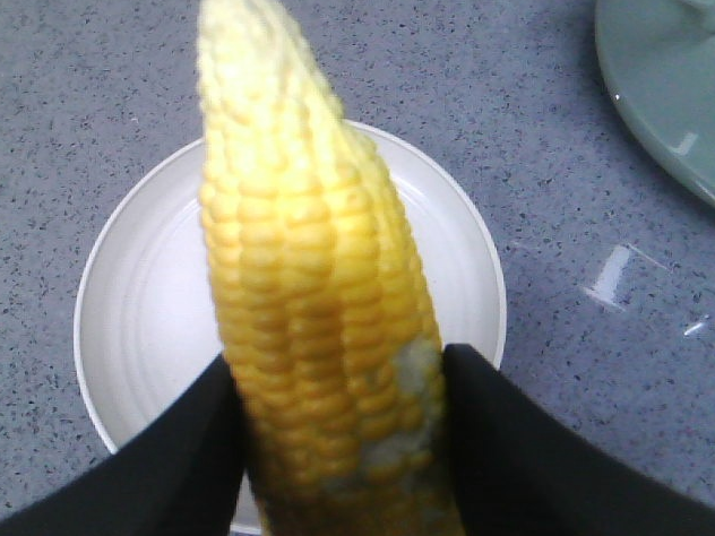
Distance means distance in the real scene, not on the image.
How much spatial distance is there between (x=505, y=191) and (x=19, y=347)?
0.256 meters

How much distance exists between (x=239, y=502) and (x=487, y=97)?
243 millimetres

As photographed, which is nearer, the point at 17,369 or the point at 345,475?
the point at 345,475

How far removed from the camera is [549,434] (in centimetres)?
8.4

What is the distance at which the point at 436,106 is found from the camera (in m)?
0.315

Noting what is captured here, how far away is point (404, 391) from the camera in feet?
0.326

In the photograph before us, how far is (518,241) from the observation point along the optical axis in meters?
0.285

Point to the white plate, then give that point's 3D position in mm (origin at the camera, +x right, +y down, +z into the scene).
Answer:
(140, 291), at (-104, 11, 266)

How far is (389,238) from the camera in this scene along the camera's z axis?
9.7 cm

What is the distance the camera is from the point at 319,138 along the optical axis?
9.3 cm

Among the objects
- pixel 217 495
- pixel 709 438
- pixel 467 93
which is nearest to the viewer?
pixel 217 495

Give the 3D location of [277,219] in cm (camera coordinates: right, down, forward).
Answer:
(-1.3, -0.8, 9.1)

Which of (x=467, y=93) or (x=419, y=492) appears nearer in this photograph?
(x=419, y=492)

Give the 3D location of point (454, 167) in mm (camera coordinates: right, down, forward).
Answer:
(52, -54, 301)

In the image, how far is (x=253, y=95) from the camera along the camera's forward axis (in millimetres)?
91

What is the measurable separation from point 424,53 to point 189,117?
144mm

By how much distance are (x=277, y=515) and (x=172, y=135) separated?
257 millimetres

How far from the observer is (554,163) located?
30.0 centimetres
